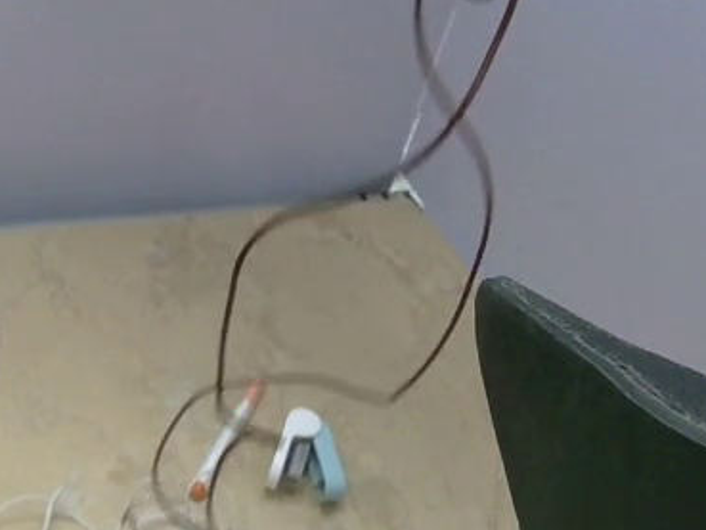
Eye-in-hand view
camera depth of pixel column 544, row 54 (centimeters): 77.5
pixel column 22, row 69 vs pixel column 108, row 167 nearer: pixel column 22, row 69
lens-to-pixel column 349, row 232 distance (centimeters): 87.2
distance between pixel column 615, row 506 and pixel column 544, row 54 (centimeters): 72.3
pixel column 599, row 412 distance to camera (centimeters): 10.5
